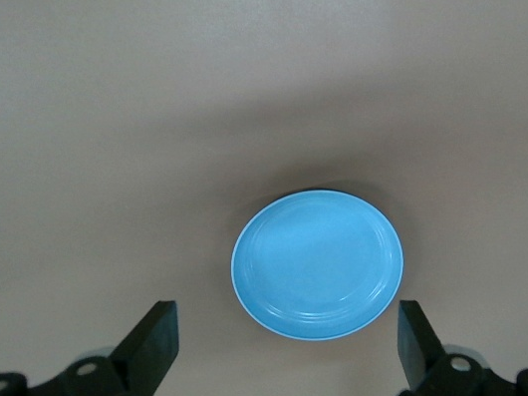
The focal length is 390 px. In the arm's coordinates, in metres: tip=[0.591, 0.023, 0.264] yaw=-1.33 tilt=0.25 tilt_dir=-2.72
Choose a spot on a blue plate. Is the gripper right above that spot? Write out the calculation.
Blue plate: pixel (317, 258)
Spot straight below the gripper: (291, 140)
Gap right in the picture ≈ 0.025 m
Gap up in the picture ≈ -0.144 m
Picture right, in the arm's axes = (cos(yaw), sin(yaw)) = (cos(-1.33), sin(-1.33)) = (0.238, -0.971)
Picture up, in the arm's axes = (-sin(yaw), cos(yaw)) = (0.971, 0.238)
Move = gap right × picture right + gap up × picture up = 0.025 × (0.238, -0.971) + (-0.144) × (0.971, 0.238) = (-0.134, -0.059) m
Target = tip + move = (0.591, 0.023) + (-0.134, -0.059) = (0.457, -0.036) m
Distance to move = √((-0.134)² + (-0.059)²) = 0.146 m
Lined up (within 0.02 m)? 0.146 ≥ 0.02, so no
